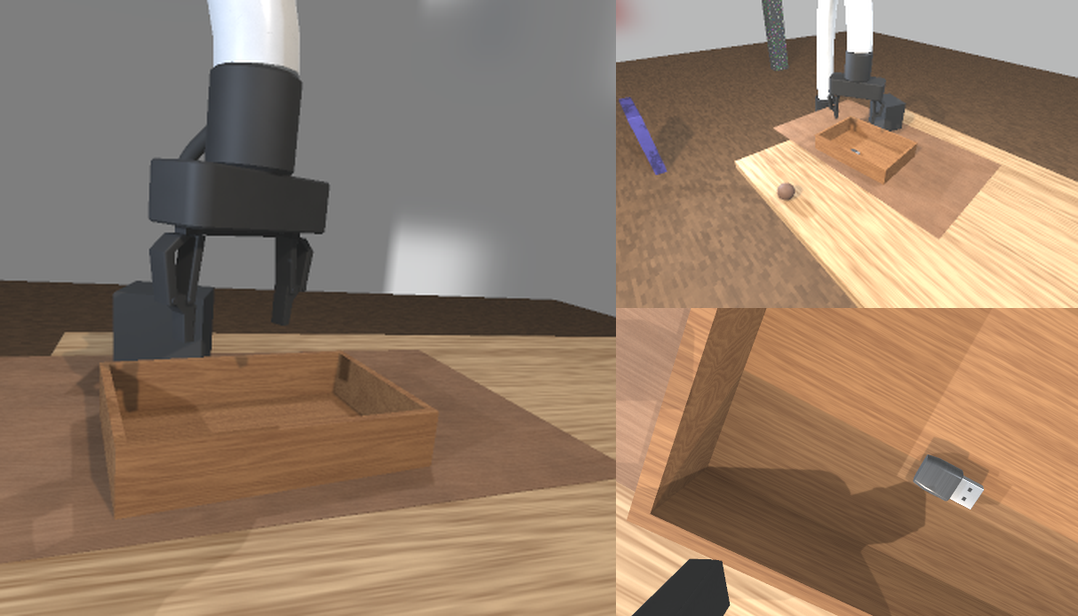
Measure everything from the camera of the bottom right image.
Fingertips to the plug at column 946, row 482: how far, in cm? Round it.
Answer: About 10 centimeters
